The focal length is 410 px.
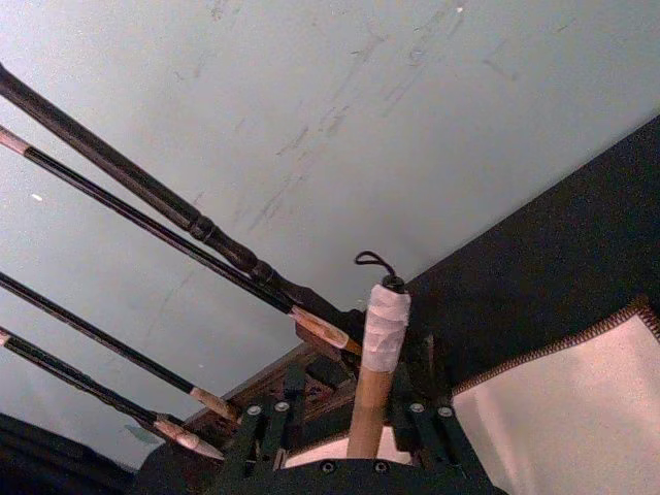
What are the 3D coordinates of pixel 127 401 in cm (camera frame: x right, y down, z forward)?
(-17.5, 13.4, 35.2)

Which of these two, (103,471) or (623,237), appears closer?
(623,237)

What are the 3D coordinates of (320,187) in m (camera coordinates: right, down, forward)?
(-0.007, -0.056, 0.377)

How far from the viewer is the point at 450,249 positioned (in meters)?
0.394

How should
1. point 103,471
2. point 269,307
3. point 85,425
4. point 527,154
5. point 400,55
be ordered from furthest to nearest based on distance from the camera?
point 103,471 > point 85,425 > point 269,307 > point 527,154 > point 400,55

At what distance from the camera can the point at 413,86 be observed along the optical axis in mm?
307

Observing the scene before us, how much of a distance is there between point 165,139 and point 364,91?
0.619 feet

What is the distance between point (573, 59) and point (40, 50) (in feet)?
1.368

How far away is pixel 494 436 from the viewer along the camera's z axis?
0.237 meters

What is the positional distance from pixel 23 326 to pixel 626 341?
2.483ft

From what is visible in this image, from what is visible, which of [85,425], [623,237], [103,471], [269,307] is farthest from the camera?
[103,471]

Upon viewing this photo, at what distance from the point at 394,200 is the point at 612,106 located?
17.6 centimetres

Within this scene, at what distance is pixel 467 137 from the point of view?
0.324 metres

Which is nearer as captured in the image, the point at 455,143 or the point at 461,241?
the point at 455,143

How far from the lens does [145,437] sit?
814 mm

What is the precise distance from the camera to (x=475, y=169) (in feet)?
1.115

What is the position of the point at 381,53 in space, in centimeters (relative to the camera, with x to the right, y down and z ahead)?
(3.9, -14.3, 29.7)

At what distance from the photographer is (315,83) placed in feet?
1.043

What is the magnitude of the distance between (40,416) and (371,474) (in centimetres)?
99.5

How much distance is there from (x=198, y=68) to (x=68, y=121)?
0.517ft

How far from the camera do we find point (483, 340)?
0.950 ft

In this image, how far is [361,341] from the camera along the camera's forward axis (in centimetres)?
24.1

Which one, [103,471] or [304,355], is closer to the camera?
[304,355]
